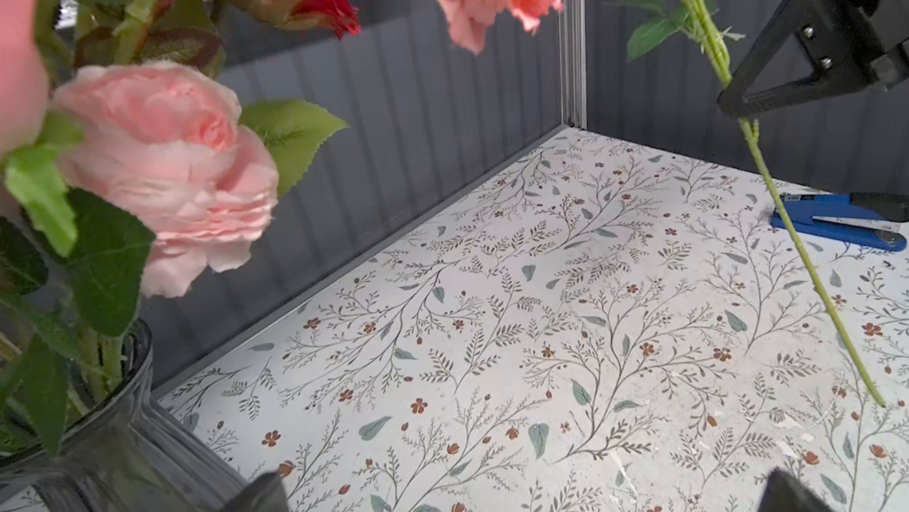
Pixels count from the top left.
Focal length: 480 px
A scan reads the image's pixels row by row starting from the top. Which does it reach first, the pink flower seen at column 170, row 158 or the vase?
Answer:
the pink flower
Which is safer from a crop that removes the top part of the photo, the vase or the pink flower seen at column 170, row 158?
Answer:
the vase
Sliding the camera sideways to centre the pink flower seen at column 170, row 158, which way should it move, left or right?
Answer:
left
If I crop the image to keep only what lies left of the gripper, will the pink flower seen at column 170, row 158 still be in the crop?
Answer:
yes
